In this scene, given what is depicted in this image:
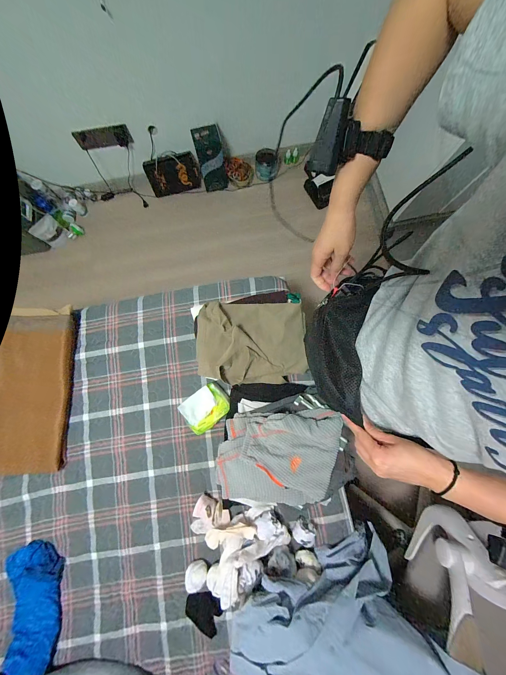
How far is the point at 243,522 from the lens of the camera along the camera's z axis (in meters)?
0.698

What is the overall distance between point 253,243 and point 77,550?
144.4 centimetres

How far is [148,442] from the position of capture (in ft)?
2.509

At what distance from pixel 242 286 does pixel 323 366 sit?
0.504 metres

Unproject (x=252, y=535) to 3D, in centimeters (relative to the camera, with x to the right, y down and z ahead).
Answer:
(0.0, 54.6, 66.9)

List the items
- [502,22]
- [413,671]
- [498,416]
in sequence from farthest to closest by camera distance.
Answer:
[413,671] → [498,416] → [502,22]

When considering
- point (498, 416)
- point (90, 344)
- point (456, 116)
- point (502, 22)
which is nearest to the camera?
point (502, 22)

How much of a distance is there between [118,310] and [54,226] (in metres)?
1.004

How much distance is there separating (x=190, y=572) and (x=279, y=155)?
193.0 cm

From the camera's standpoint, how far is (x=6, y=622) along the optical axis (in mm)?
685

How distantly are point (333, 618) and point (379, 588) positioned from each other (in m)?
0.164

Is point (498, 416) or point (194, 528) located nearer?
point (498, 416)

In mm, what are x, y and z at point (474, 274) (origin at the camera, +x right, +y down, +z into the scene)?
(178, -50, 194)

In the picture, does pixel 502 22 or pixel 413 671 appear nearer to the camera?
pixel 502 22

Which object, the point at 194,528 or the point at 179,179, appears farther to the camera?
the point at 179,179

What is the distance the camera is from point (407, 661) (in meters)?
0.528

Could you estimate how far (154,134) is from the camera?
1218mm

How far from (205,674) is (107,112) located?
2080mm

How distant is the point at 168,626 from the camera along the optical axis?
0.677m

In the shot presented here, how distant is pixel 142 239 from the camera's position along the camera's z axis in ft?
4.794

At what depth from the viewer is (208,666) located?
0.665 m

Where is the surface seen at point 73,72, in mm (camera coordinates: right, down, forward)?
(-727, -1074, 985)

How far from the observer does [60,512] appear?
735 mm
